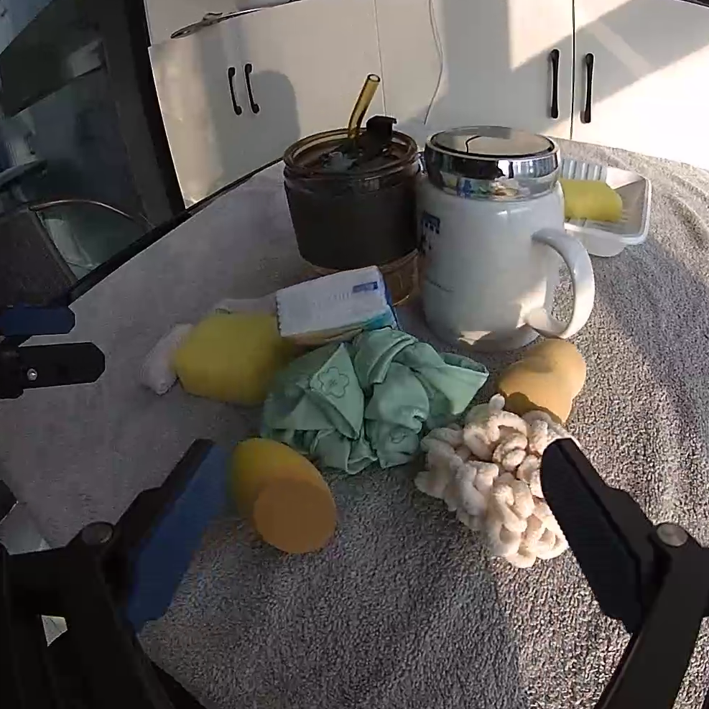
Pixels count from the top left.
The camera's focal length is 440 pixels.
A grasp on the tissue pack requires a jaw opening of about 3.0 cm.
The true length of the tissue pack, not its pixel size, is 5.3 cm.
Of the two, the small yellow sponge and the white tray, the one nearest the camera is the small yellow sponge.
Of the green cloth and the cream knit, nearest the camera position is the cream knit.
